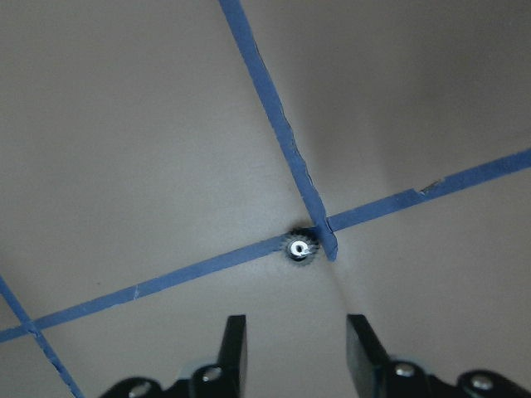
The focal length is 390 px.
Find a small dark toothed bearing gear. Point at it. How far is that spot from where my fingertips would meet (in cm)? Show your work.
Where the fingertips would meet: pixel (295, 337), depth ≈ 16.0 cm
Small dark toothed bearing gear: pixel (301, 244), depth ≈ 23.5 cm
Ahead = object depth - fingertip depth = 23.5 - 16.0 = 7.5 cm
Right of the fingertips ≈ 0.9 cm
Down from the fingertips ≈ -3.0 cm
Total distance = sqrt(ahead^2 + right^2 + down^2) = sqrt(7.5^2 + 0.9^2 + (-3.0)^2) = 8.1 cm
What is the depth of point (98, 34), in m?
0.22
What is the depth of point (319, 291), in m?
0.24
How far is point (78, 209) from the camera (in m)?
0.26
